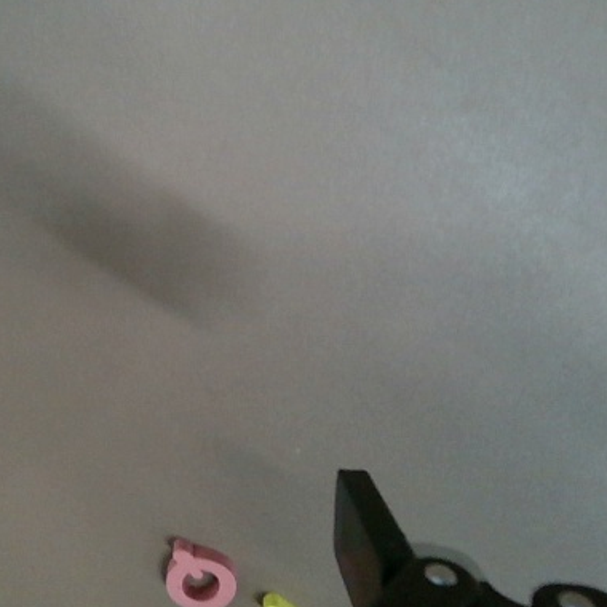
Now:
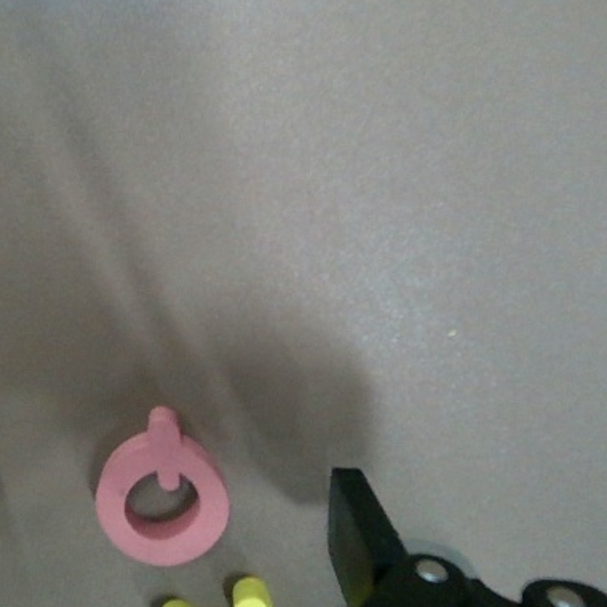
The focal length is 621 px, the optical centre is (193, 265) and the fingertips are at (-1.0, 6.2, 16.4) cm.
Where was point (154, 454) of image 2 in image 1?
[183, 565]
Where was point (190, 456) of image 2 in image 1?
[204, 561]
